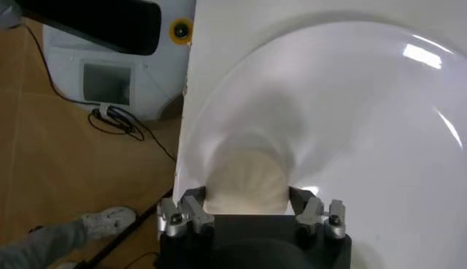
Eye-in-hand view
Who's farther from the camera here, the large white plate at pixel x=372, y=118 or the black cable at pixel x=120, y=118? I think the black cable.
